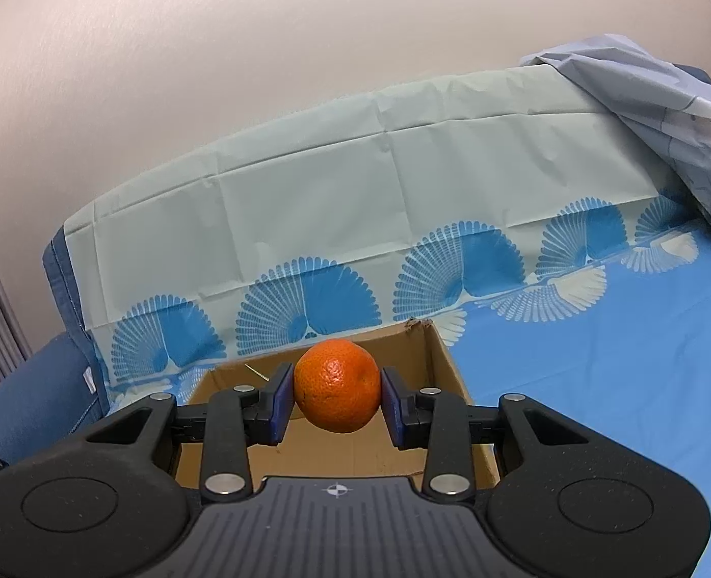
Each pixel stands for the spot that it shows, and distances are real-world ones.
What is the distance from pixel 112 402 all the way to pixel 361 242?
63.8 centimetres

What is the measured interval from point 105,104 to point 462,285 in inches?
37.06

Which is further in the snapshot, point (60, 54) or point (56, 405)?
point (60, 54)

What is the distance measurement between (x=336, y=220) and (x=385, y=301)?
0.171 m

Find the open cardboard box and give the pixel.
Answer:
(439, 350)

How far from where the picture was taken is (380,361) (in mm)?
444

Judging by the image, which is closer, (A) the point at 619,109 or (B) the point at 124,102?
(A) the point at 619,109

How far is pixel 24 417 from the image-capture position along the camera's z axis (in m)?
0.435

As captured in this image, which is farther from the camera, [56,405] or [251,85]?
[251,85]

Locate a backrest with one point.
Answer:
(342, 187)

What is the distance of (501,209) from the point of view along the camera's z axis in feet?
2.208

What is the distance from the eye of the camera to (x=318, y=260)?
681 mm

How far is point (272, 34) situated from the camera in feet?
2.345

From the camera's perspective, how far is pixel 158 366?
27.42 inches

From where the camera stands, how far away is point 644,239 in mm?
672

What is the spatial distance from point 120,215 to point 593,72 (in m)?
1.044

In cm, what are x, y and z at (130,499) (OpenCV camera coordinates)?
(-3.6, 3.4, 4.7)

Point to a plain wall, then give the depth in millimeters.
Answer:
(291, 44), 726 millimeters

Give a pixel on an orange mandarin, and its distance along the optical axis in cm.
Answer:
[337,384], 11.6 cm

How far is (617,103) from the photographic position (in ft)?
2.007

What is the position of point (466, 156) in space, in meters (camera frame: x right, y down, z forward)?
(0.211, -0.247, 0.664)

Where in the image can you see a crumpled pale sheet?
[674, 110]
